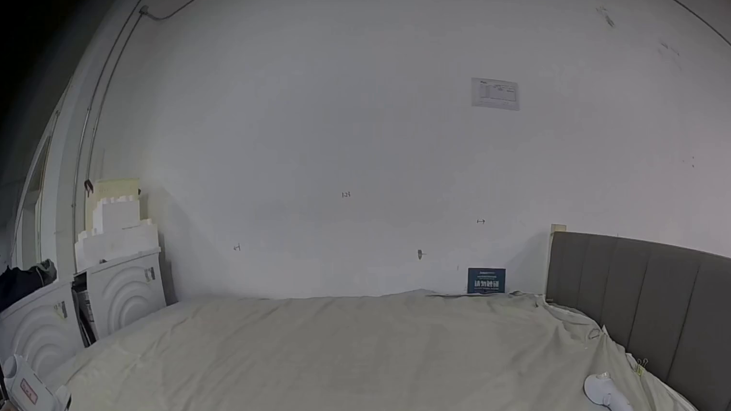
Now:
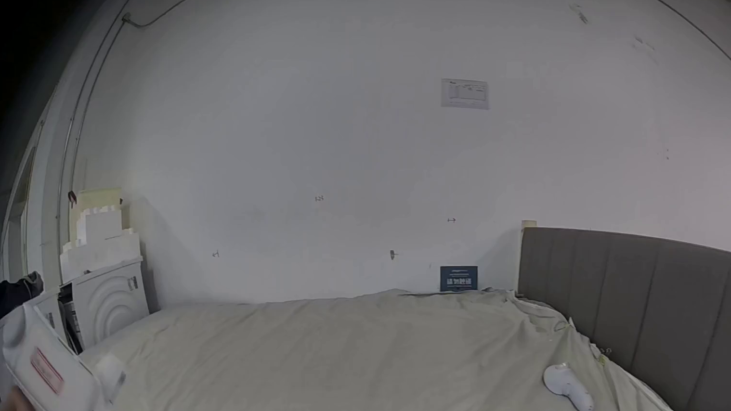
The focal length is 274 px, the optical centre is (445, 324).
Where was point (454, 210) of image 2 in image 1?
[484, 211]
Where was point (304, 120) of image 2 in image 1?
[332, 114]
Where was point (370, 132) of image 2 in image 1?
[400, 129]
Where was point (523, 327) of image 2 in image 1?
[557, 333]
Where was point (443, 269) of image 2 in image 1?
[471, 271]
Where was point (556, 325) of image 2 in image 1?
[590, 332]
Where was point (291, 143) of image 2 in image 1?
[318, 137]
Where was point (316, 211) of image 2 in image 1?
[343, 207]
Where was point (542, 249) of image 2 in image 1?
[573, 254]
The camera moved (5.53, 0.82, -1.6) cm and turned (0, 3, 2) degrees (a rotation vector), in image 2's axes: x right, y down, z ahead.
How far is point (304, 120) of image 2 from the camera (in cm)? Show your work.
Match in image 1: (332, 114)
Lens distortion: too large to triangulate
Depth ≈ 93.7 cm
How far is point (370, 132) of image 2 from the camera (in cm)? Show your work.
Match in image 1: (400, 129)
Lens distortion: too large to triangulate
Depth ≈ 100.8 cm
